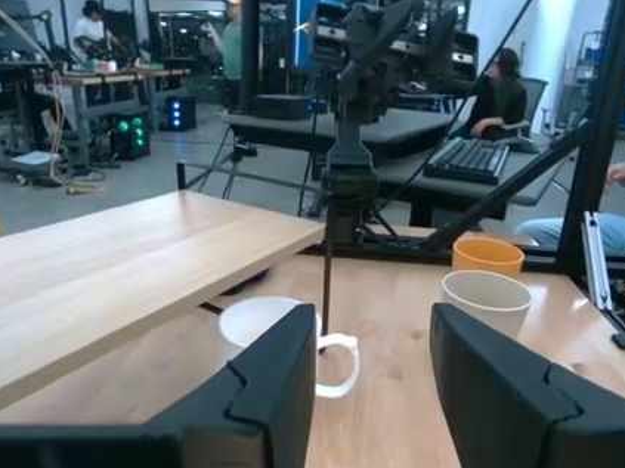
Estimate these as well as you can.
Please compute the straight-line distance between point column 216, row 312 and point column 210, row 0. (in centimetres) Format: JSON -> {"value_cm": 479.9}
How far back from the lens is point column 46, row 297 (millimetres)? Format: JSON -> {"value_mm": 309}
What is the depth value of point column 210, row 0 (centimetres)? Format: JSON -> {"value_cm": 469.9}
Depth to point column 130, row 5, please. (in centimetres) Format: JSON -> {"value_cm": 465.5}
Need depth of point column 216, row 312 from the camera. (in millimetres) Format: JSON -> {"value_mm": 602}
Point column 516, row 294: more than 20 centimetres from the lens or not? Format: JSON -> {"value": true}
